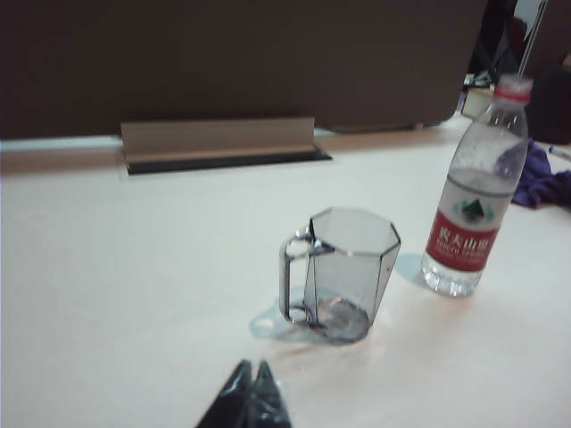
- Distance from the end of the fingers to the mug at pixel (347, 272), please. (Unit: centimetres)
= 24.3
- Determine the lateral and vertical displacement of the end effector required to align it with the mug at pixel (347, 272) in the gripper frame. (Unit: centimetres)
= right 5.2, down 12.2
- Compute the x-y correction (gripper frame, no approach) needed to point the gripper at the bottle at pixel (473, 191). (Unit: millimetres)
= right 180, down 90
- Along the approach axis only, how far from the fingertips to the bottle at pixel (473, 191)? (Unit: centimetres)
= 29.1
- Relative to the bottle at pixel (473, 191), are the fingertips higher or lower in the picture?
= lower
